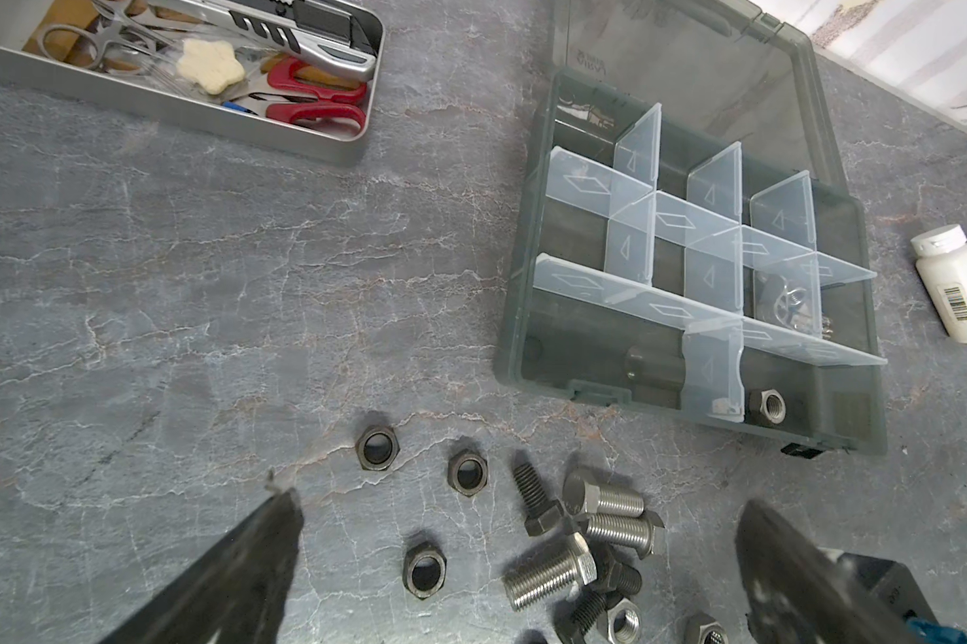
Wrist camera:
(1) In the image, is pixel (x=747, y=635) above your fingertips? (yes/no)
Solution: no
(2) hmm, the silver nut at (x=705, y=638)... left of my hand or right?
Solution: right
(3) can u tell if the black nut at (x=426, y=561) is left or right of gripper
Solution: left
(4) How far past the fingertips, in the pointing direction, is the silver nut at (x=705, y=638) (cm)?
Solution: about 9.0 cm
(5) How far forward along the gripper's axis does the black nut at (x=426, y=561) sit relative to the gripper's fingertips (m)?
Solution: about 0.079 m
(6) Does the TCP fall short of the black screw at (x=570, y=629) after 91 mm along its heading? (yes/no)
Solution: no
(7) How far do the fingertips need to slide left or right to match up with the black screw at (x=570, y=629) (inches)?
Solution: right: 1.2 in
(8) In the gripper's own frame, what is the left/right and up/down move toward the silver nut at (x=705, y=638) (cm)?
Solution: right: 12.5 cm / down: 24.2 cm
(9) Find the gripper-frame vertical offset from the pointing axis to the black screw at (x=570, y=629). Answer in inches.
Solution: down: 7.4 in
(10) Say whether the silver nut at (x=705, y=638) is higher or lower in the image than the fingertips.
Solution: lower
